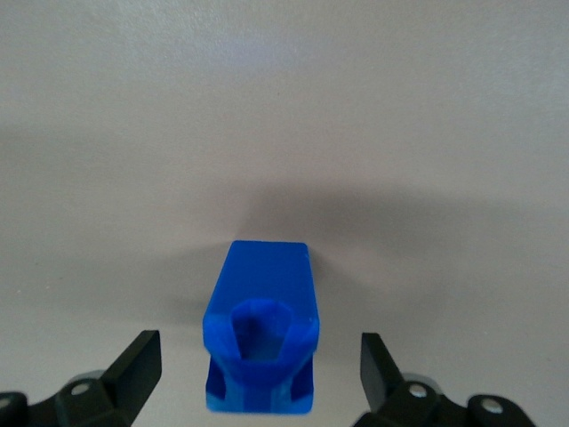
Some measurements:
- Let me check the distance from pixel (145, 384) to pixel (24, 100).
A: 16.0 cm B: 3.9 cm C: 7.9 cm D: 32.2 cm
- A: 16.0 cm
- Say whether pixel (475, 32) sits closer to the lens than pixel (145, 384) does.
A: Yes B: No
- B: No
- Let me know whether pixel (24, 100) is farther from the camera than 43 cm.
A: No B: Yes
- A: No
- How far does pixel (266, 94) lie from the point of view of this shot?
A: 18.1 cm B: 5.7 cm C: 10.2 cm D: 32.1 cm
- A: 18.1 cm
